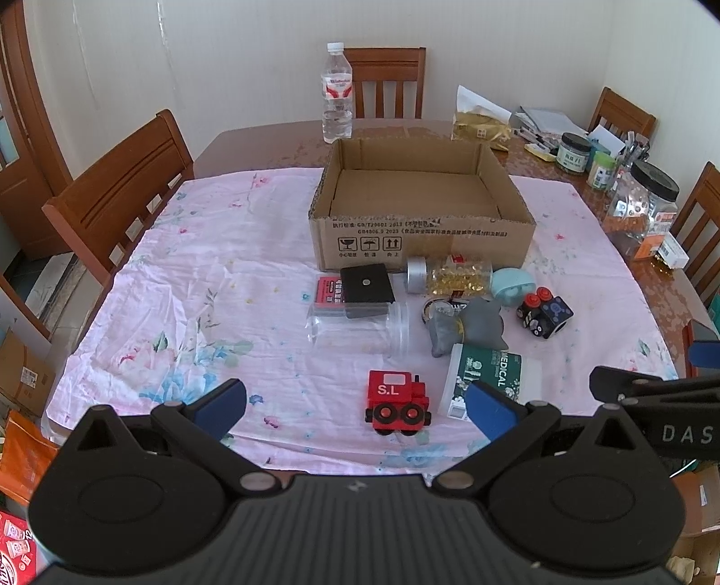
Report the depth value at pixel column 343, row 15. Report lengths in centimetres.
Depth: 101.9 centimetres.
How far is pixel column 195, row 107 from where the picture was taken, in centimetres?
I'd say 127.2 centimetres.
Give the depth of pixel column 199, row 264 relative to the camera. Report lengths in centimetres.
The camera is 41.2 centimetres from pixel column 199, row 264.
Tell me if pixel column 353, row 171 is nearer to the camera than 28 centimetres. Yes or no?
No.
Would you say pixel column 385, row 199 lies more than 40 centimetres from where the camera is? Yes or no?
Yes.
